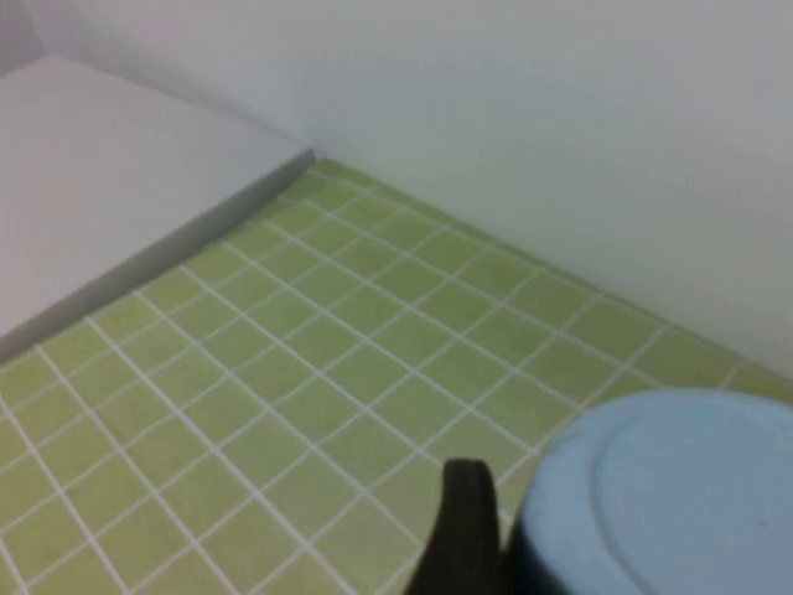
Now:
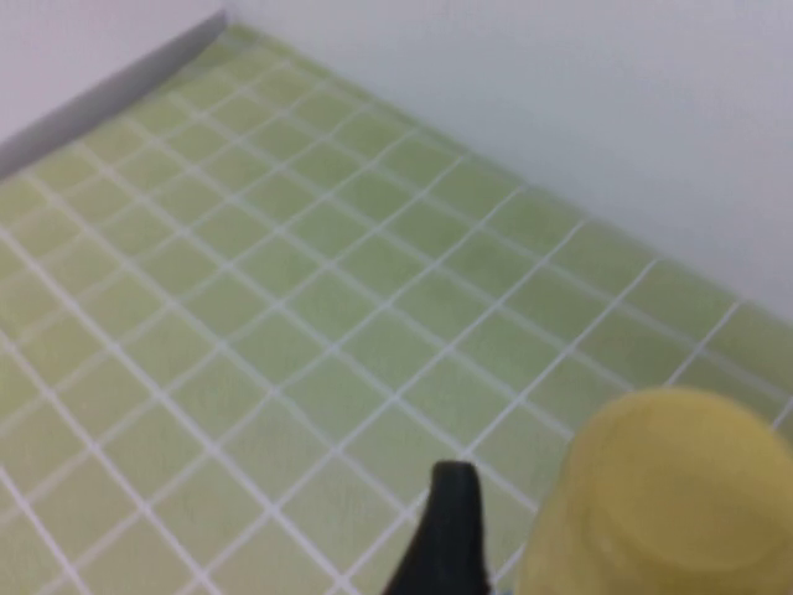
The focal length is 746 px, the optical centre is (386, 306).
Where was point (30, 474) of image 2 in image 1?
[134, 570]
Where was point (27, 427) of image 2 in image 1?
[132, 523]
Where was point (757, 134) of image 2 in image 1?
out of view
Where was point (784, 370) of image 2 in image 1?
out of view
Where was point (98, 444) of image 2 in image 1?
[197, 541]
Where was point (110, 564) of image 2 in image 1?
out of view
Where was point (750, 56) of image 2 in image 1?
out of view
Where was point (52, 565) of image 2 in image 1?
out of view
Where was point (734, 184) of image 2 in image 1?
out of view
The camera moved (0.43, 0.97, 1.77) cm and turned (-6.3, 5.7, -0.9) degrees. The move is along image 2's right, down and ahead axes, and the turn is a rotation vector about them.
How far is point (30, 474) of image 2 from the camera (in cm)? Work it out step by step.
Match in image 1: (134, 570)
Lens distortion: small
Corrected for the turn = (134, 570) rotated by (6.3, -5.7, 0.9) degrees = (54, 485)
Parallax in x = 54 - 30 = 24 px
Pixels from centre = 54 - 386 = -332 px
Depth = (focal length * move right - pixels from centre * move ahead) / parallax = (746 * 0.43 - (-332) * 1.77) / 24 = (320.78 - (-587.64)) / 24 = 908.42 / 24 = 37.9 cm
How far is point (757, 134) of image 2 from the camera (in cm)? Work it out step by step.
Match in image 1: out of view, so can't triangulate
Depth by eye: about 33.9 cm
